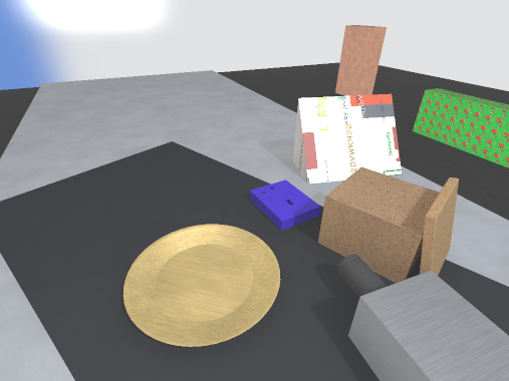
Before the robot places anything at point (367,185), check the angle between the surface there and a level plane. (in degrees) 0 deg.
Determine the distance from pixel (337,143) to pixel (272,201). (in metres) 0.15 m.
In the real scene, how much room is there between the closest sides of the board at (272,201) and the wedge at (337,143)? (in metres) 0.04 m.
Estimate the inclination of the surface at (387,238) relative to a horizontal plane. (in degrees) 90 deg.
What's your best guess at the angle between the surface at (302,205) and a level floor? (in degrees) 0 deg.
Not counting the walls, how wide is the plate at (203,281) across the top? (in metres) 0.13 m.
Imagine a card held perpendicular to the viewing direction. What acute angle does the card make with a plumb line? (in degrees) 32 deg.
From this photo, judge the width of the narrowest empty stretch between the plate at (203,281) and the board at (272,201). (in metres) 0.03 m.
